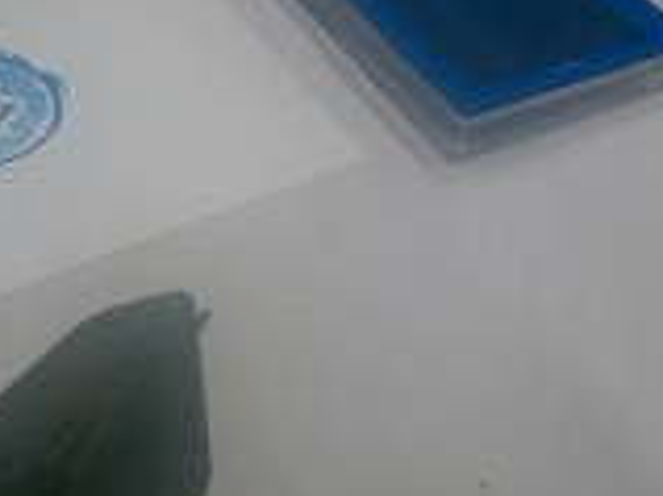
<question>Report the point-to-point distance between the point at (281,6) and the point at (127,210).
Options: 5 inches | 3 inches</question>
<answer>3 inches</answer>
<question>How much distance separates the camera from the point at (281,6)?
Options: 7 inches | 10 inches</question>
<answer>10 inches</answer>
<question>Not the pixel distance, the real one: how far is the point at (606,97) from the point at (139,393)?
Options: 5 inches | 3 inches | 8 inches | 12 inches</question>
<answer>8 inches</answer>
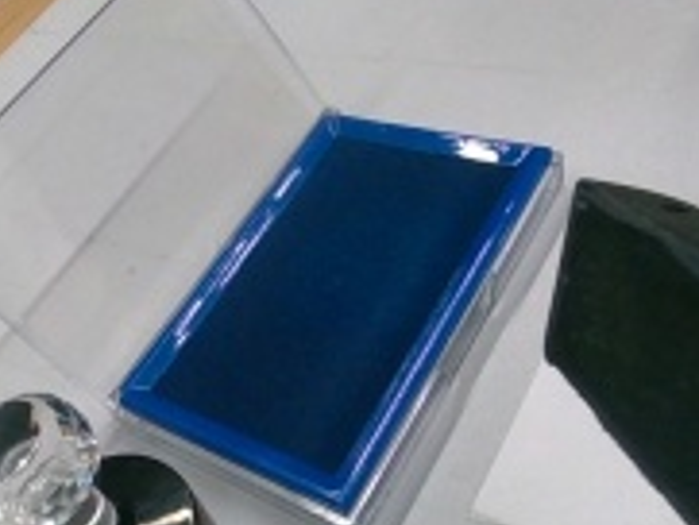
<question>Report the point-to-point distance between the point at (17,194) and the point at (222,457).
Options: 13 inches | 24 inches | 4 inches | 7 inches</question>
<answer>4 inches</answer>
<question>How much distance separates the camera from the point at (604,507)?
Options: 18 inches | 8 inches</question>
<answer>8 inches</answer>
<question>Not the pixel distance, the real one: how far is the point at (604,507) from the point at (121,472)?
Options: 10 inches | 5 inches</question>
<answer>5 inches</answer>
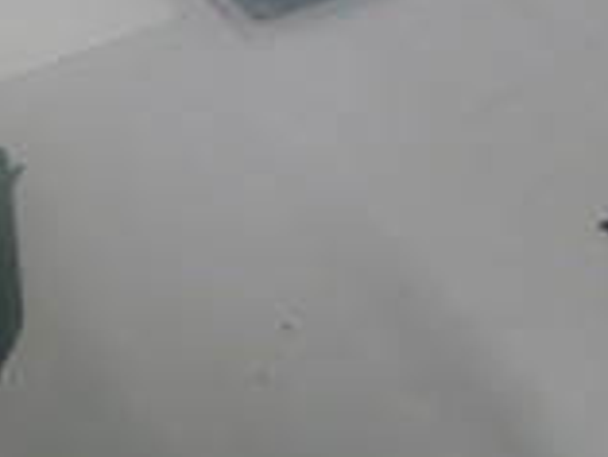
<question>Report the point-to-point distance between the point at (118,214) and the point at (393,17).
Options: 1 inch | 2 inches | 4 inches</question>
<answer>4 inches</answer>
<question>How much distance separates the camera from the point at (393,17)?
Options: 6 inches | 9 inches</question>
<answer>9 inches</answer>
<question>Not the pixel distance, the real one: how far is the point at (532,67) from the point at (443,257)?
Options: 2 inches | 5 inches | 3 inches</question>
<answer>3 inches</answer>
